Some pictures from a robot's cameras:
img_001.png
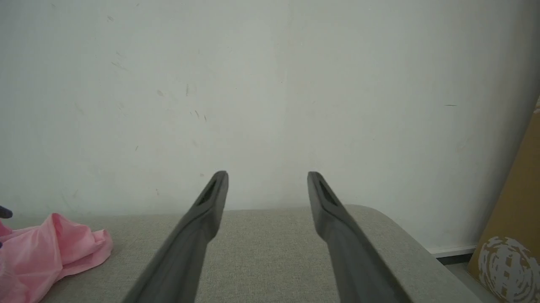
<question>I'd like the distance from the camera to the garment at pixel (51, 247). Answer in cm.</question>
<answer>approximately 26.6 centimeters</answer>
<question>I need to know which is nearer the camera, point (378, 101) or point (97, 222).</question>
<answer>point (97, 222)</answer>
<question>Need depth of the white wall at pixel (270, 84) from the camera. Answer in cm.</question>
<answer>approximately 48.1 centimeters</answer>
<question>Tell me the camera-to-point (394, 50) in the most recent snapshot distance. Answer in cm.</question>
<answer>approximately 47.2 centimeters</answer>
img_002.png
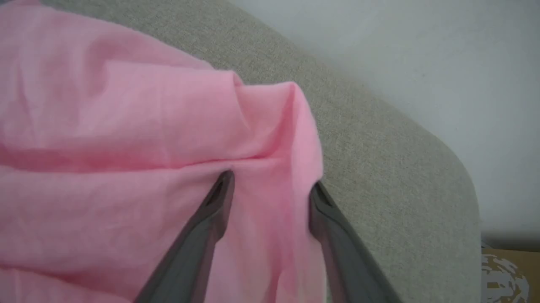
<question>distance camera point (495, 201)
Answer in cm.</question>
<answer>approximately 42.3 centimeters</answer>
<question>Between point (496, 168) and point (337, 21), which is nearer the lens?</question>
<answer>point (337, 21)</answer>
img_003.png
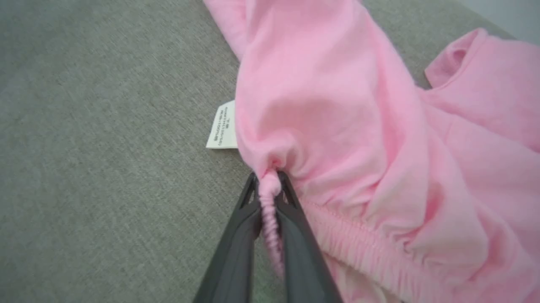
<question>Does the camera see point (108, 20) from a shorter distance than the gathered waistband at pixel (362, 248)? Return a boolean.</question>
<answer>false</answer>
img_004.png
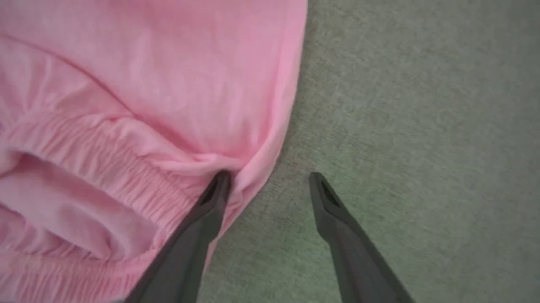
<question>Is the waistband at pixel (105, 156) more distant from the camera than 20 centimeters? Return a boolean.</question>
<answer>false</answer>
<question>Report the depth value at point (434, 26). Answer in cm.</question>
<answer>approximately 12.6 centimeters</answer>
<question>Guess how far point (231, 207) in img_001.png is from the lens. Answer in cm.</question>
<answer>approximately 59.0 centimeters</answer>
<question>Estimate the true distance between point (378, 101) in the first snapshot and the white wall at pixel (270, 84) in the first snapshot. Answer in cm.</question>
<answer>approximately 27.5 centimeters</answer>
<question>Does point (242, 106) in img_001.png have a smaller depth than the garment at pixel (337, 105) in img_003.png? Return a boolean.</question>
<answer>false</answer>
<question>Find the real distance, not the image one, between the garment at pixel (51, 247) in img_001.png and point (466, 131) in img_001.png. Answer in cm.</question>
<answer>approximately 91.6 centimeters</answer>
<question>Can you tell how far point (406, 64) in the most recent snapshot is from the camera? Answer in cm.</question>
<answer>approximately 12.0 centimeters</answer>
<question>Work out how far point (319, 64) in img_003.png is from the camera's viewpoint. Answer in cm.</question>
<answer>approximately 10.7 centimeters</answer>
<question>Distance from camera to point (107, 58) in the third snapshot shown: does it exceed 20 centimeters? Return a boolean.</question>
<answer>false</answer>
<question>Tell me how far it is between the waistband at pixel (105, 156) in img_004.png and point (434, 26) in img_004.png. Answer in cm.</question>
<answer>approximately 20.4 centimeters</answer>
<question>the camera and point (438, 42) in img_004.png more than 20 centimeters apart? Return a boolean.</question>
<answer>false</answer>
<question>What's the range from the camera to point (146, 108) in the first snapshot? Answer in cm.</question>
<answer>approximately 47.8 centimeters</answer>
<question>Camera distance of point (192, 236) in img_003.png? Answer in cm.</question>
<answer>approximately 10.7 centimeters</answer>
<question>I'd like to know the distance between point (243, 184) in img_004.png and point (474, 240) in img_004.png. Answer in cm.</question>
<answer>approximately 15.4 centimeters</answer>
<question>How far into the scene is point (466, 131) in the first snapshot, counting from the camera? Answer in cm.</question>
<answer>approximately 55.2 centimeters</answer>
